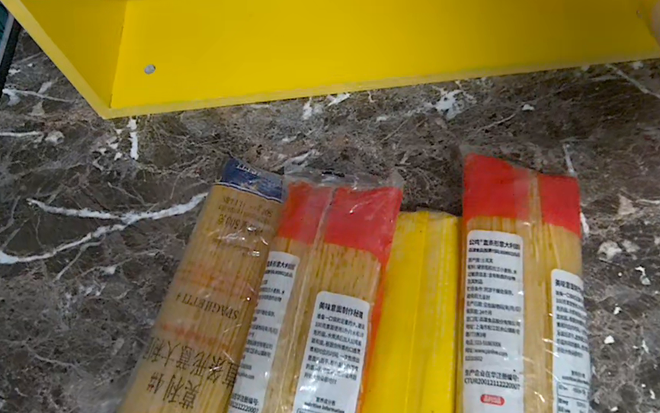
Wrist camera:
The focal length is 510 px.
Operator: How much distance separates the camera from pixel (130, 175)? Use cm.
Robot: about 42.6 cm
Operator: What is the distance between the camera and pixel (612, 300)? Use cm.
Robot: about 33.8 cm
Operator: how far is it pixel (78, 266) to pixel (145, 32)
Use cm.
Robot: about 20.5 cm
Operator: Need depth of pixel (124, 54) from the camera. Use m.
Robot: about 0.464 m
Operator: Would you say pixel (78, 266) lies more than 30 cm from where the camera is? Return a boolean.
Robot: true
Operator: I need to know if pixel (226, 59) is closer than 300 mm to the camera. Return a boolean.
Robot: false
